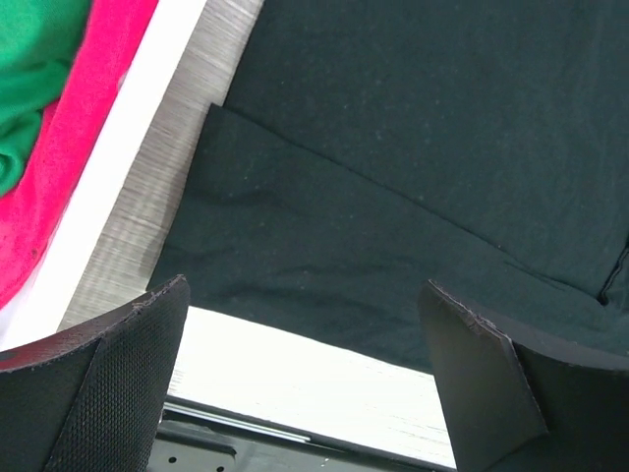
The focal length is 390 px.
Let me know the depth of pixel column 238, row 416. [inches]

Around 12.5 inches.

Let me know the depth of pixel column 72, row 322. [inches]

Around 10.2 inches.

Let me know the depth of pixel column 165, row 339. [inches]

Around 4.9 inches.

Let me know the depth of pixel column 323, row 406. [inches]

Around 13.3 inches.

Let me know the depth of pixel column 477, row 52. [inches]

Around 11.2 inches.

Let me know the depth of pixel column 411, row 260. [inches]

Around 12.5 inches.

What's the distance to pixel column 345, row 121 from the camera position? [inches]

Around 10.7 inches.

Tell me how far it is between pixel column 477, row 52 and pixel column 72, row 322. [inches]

Around 13.7 inches.

